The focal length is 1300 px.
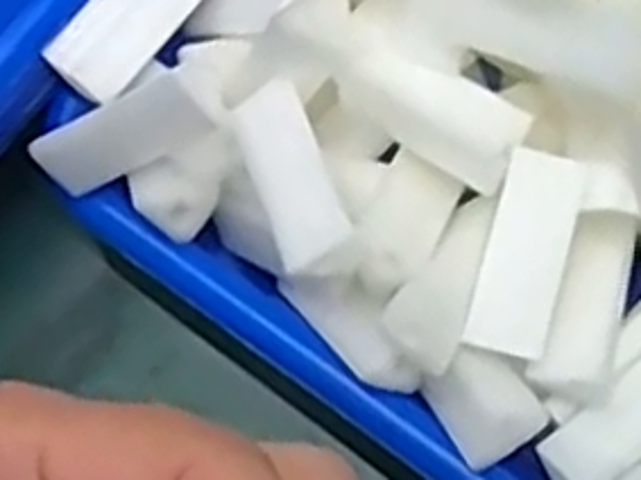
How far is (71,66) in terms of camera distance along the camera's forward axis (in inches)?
12.65

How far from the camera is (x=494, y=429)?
0.28 metres

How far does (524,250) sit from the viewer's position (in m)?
0.29

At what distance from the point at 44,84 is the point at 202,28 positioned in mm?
42

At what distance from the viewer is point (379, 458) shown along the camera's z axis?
0.30 metres

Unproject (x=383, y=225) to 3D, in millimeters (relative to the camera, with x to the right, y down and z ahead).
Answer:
(14, -3, 286)

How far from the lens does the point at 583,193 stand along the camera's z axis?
28.6 centimetres

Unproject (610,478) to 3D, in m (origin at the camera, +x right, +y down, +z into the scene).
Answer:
(0.065, 0.054, 0.292)

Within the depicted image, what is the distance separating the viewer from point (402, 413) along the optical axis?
295 mm

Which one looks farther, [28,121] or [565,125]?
[28,121]

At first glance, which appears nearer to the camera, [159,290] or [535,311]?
[535,311]

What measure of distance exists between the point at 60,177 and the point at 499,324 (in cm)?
11.2

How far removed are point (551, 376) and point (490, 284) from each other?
0.03 metres

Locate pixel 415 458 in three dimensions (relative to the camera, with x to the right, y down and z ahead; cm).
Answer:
(2.1, 4.9, 29.3)

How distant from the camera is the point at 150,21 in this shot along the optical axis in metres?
0.33

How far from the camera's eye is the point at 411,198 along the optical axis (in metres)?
0.30

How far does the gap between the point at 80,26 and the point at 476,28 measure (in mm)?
104

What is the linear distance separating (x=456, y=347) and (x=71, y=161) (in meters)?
0.10

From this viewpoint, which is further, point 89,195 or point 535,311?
point 89,195

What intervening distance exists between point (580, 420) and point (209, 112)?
11.1cm

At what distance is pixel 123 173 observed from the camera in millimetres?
316
